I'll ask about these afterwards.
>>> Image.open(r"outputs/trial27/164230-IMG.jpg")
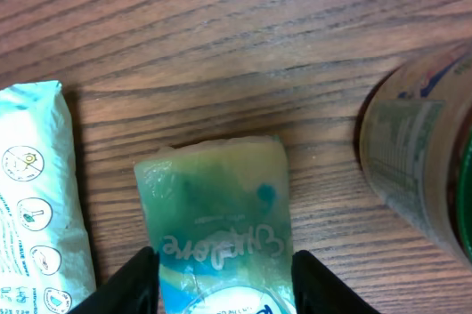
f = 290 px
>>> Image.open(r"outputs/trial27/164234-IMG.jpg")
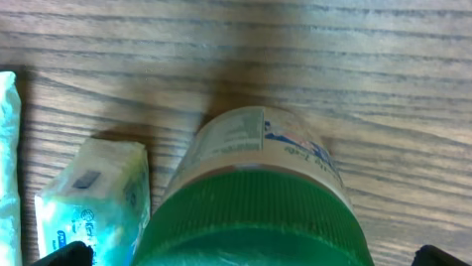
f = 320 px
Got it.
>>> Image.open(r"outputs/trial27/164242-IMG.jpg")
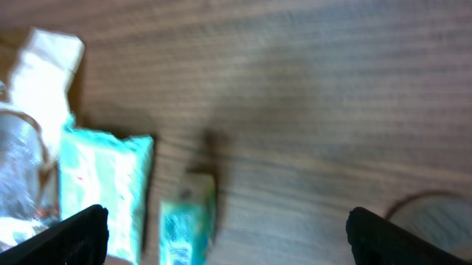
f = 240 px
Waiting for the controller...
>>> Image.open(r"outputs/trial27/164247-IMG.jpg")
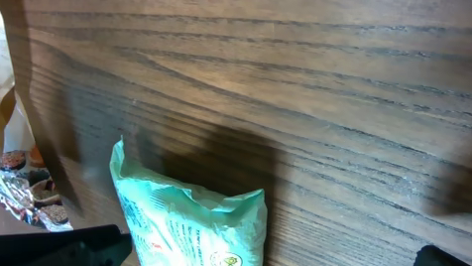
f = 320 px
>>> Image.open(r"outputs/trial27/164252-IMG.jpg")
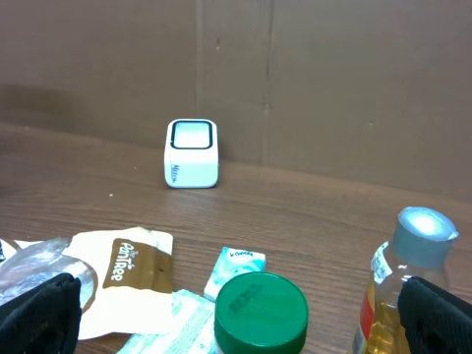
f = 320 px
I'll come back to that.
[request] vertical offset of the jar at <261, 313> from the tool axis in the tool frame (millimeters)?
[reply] down: 102 mm
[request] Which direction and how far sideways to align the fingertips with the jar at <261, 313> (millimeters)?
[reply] right: 9 mm
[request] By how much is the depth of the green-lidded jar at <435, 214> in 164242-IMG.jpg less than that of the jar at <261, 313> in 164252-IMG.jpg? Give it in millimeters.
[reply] 75 mm
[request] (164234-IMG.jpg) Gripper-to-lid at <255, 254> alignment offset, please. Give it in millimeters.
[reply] left: 1 mm, then up: 22 mm
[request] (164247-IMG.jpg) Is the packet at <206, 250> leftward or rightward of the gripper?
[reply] left
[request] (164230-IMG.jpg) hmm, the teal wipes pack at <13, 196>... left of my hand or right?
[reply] left
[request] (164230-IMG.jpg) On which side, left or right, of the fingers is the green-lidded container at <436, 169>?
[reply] right
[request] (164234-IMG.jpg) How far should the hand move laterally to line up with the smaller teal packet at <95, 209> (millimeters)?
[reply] left: 54 mm
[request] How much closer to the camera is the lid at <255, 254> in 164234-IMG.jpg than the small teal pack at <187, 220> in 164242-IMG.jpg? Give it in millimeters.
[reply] 79 mm
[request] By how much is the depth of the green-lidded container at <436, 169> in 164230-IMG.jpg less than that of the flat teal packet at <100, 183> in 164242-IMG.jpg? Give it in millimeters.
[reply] 125 mm
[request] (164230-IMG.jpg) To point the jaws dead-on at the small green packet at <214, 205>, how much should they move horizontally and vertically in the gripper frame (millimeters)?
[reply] left: 6 mm, then up: 17 mm
